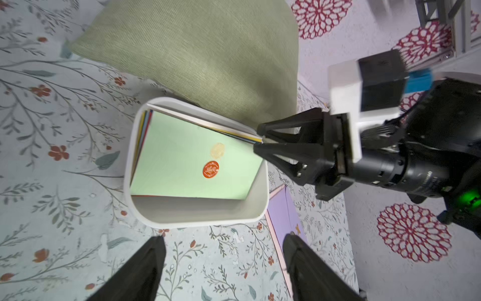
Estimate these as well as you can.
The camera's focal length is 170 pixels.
Operator: What lateral correction lines the TCP up with the lilac envelope near [283, 208]? Answer in cm. Round it.
Robot: right 14 cm
Operator: How far forward, along the gripper's axis, is the green envelope near [176, 167] from the tips of the jaws? Answer in cm. Round it.
Robot: 13 cm
Operator: Is the lilac envelope near [283, 208] still farther away than 20 cm along the line the tool tip is pointing?
Robot: yes
Operator: how far left-right is the green envelope near [176, 167] relative to the hand
Answer in cm. Round it.
Robot: left 7 cm
